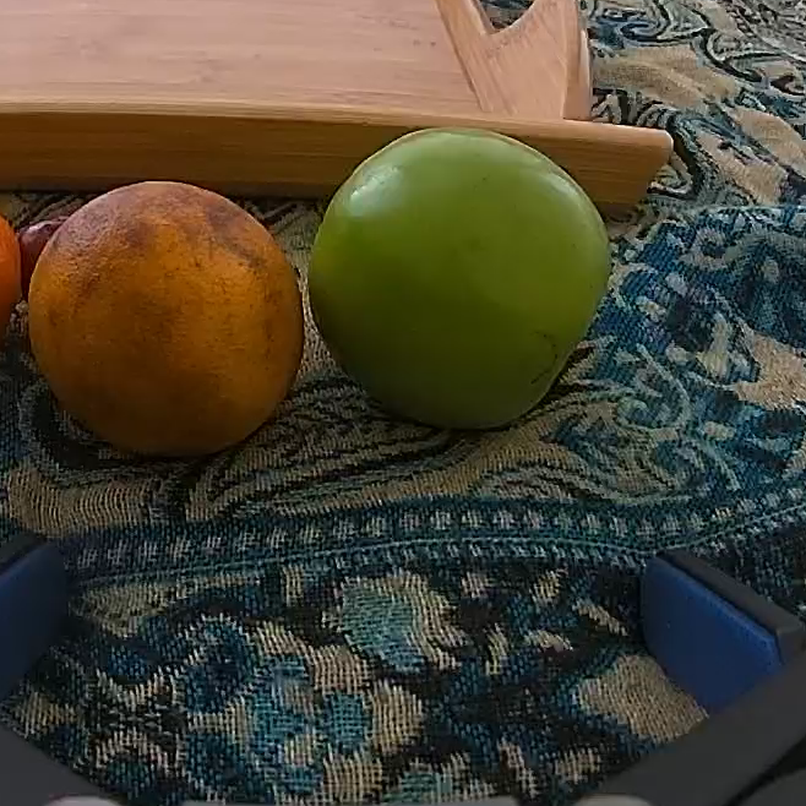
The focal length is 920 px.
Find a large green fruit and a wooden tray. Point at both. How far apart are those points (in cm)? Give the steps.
Large green fruit: pixel (461, 257), depth ~ 15.4 cm
Wooden tray: pixel (80, 41), depth ~ 29.7 cm
Difference in the image plane ~ 14.4 cm
Depth difference = 29.7 - 15.4 = 14.3 cm
Distance = sqrt(difference in the image plane**2 + depth difference**2) = sqrt(14.4**2 + 14.3**2) = 20.3 cm
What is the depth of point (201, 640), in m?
0.134
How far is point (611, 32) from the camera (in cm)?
36.0
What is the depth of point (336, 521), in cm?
15.4
